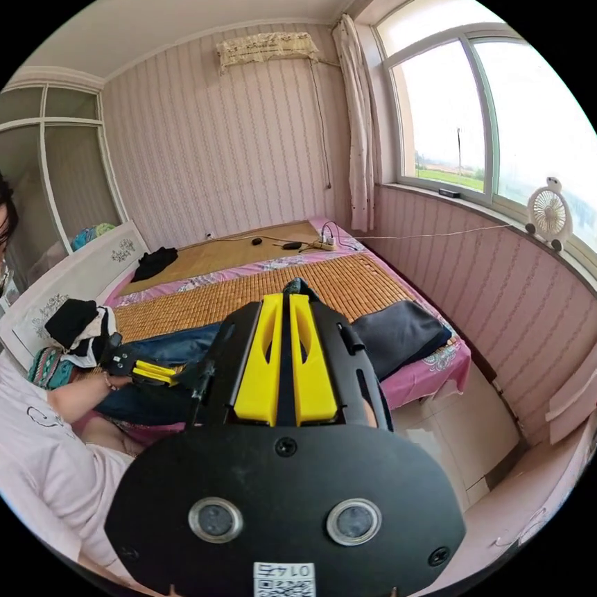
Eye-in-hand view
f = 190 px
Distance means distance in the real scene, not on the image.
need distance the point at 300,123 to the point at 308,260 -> 1.60 m
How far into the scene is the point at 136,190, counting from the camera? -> 1.60 m
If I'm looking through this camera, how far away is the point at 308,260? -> 1.37 m
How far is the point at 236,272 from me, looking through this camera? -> 1.36 m
